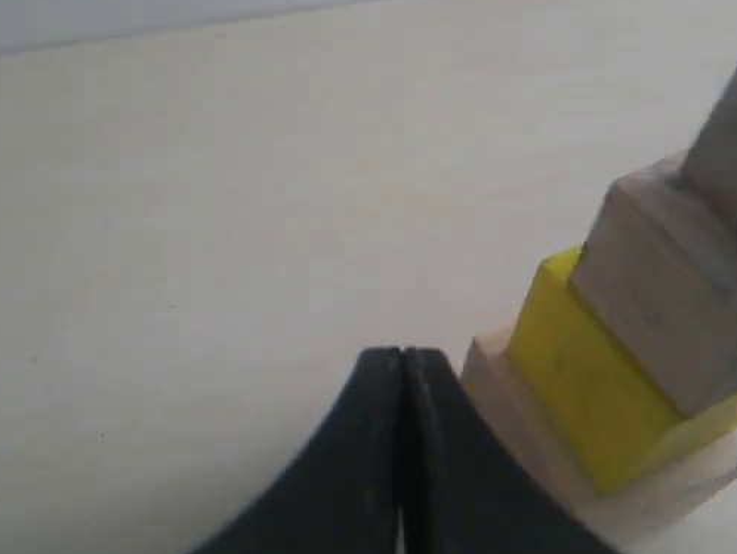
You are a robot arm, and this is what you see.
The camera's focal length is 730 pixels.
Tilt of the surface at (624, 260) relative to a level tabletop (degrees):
89 degrees
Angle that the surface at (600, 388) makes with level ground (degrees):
89 degrees
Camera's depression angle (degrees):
56 degrees
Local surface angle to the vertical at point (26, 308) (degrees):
90 degrees
